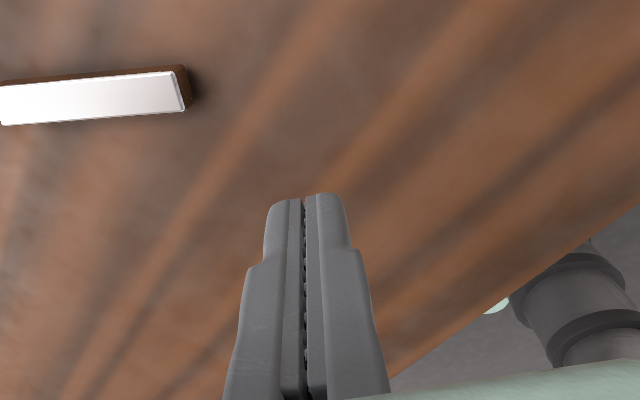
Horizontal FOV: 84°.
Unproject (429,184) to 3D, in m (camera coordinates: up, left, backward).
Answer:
(0.009, -0.063, -0.207)

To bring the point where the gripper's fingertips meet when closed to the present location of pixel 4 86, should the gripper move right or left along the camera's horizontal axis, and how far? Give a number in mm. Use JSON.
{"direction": "left", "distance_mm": 145}

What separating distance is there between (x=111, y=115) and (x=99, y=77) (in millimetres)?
18

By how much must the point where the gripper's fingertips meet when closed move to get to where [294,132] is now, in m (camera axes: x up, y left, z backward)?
(0.029, 0.009, -0.058)

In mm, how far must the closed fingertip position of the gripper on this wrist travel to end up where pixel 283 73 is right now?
70

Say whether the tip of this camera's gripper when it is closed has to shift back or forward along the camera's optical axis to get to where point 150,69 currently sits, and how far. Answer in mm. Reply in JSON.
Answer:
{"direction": "forward", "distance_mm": 34}

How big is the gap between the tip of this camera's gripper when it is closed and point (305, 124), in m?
0.06

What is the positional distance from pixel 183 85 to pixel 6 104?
0.285 feet

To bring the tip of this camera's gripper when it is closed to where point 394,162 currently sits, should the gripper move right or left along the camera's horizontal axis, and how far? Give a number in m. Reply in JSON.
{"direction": "right", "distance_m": 0.046}

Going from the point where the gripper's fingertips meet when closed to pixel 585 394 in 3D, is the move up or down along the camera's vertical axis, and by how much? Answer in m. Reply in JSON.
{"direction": "down", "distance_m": 0.027}

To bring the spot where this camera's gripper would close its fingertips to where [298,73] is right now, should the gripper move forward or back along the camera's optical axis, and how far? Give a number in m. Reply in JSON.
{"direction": "forward", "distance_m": 0.042}

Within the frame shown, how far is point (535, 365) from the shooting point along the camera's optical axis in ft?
4.95

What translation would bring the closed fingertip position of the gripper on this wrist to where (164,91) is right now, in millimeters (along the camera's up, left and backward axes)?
(43, 68, -33)

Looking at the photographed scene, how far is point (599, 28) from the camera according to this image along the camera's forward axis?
161mm

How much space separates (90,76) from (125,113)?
0.070ft

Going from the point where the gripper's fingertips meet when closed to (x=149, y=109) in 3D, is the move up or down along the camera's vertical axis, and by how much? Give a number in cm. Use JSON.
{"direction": "up", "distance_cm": 3.6}

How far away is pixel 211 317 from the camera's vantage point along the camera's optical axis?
0.902 feet

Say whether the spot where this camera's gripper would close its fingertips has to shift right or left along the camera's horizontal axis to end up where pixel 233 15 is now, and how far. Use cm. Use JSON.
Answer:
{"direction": "left", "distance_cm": 3.5}

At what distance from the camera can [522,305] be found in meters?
0.51

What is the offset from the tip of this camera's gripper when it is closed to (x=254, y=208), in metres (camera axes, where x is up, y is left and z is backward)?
(-0.013, 0.036, -0.085)
